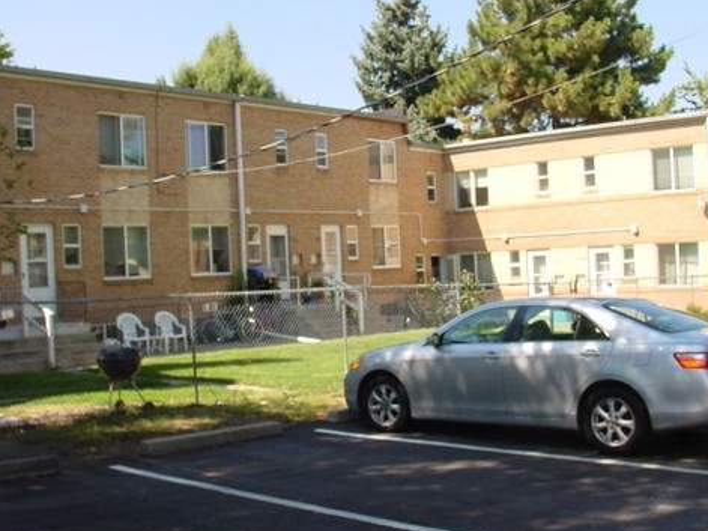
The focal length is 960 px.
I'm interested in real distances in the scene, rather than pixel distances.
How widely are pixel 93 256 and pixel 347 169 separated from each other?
10398 mm

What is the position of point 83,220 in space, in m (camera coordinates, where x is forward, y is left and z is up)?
(24.56, 6.91, 1.16)

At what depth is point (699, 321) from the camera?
984cm

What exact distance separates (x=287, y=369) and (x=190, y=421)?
19.0ft

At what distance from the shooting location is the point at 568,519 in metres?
6.93

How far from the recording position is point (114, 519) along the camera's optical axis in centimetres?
734

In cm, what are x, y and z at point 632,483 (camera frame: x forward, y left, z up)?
(801, -232, -182)

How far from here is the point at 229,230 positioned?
92.6 ft

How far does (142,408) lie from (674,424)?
671cm

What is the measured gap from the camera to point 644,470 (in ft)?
28.0

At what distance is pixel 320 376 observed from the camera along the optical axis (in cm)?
1570

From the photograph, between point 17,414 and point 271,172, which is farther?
point 271,172

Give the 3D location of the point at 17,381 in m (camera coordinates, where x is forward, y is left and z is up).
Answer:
(16.49, 5.75, -1.97)

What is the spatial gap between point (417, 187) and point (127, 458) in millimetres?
26694

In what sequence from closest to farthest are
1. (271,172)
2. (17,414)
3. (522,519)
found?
(522,519), (17,414), (271,172)

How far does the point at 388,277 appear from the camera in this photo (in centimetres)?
3360

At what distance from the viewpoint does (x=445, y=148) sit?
121 ft

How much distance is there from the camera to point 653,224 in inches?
1233

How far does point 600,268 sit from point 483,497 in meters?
26.0

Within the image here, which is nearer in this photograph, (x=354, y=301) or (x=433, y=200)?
(x=354, y=301)

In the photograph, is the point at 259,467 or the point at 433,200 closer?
the point at 259,467

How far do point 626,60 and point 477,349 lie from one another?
40702 mm

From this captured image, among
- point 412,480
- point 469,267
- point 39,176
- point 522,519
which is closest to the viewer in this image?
point 522,519
